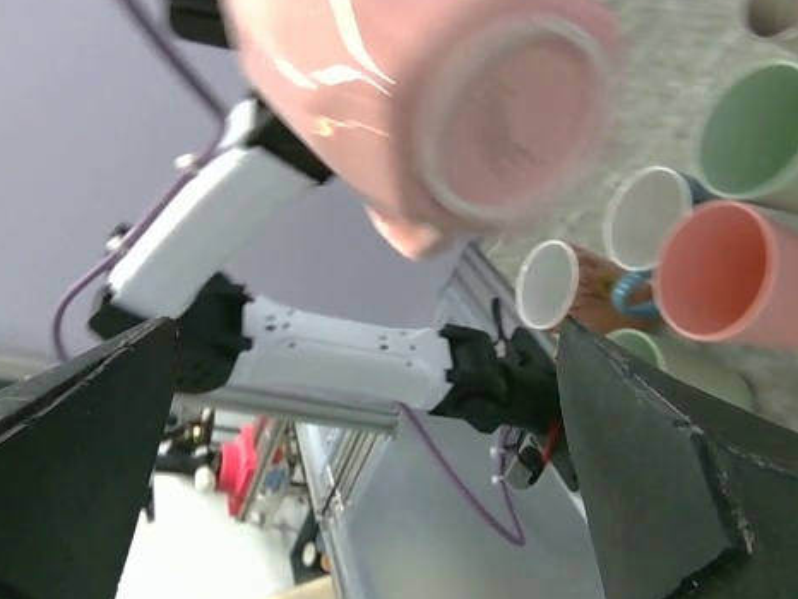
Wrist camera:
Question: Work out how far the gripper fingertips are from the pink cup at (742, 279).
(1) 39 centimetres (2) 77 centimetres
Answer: (1)

